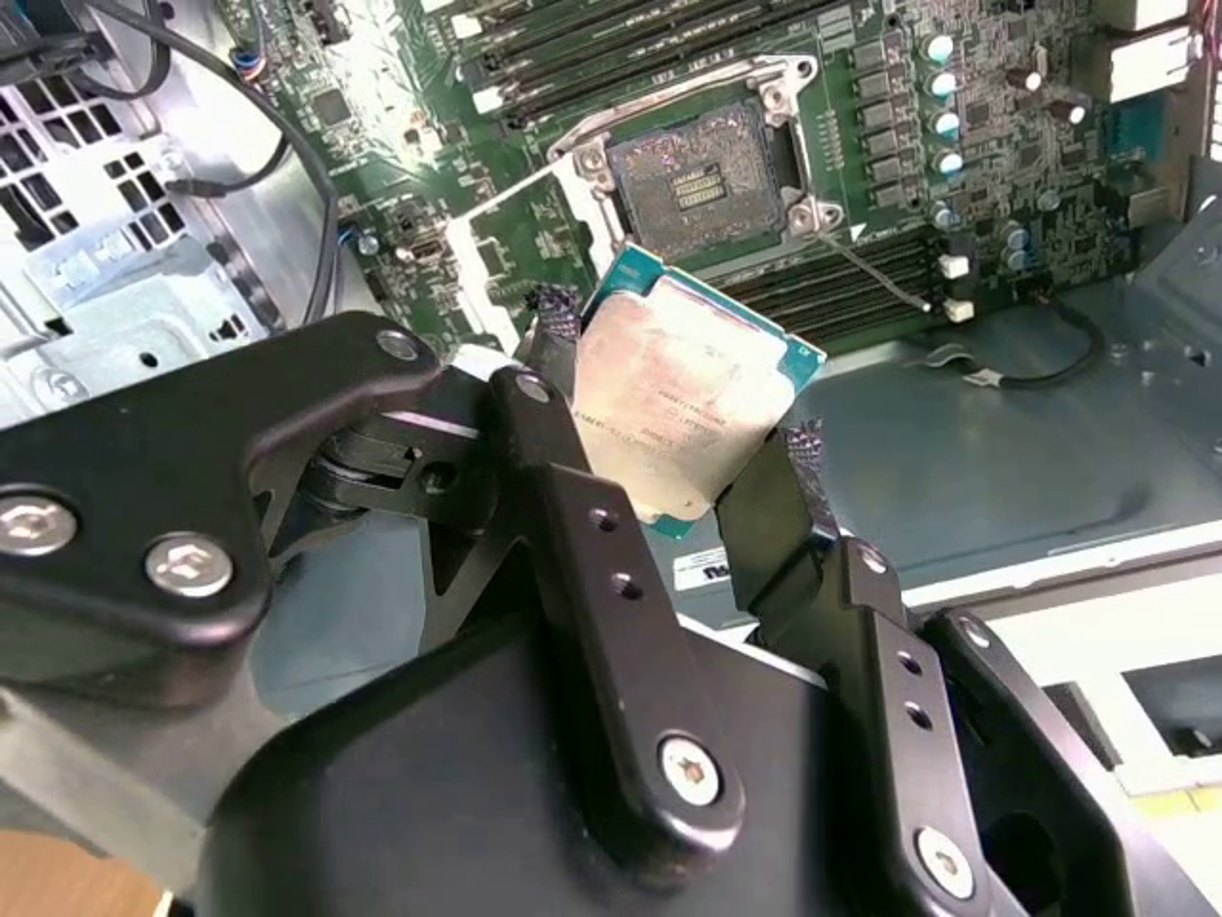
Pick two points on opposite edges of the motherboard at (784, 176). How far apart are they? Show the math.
Real size: about 30.9 cm
Opposite edges: (335, 176), (1152, 176)
Size in the image = 1152 - 335 = 817 px
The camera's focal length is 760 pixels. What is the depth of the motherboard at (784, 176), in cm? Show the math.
Depth = focal length * real size / size in the image = 760 * 30.9 / 817 = 28.7 cm
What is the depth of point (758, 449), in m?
0.15
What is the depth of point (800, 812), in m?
0.07
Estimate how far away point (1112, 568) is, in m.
0.20
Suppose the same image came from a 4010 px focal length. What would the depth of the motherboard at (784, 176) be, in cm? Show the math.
Depth = focal length * real size / size in the image = 4010 * 30.9 / 817 = 151.7 cm
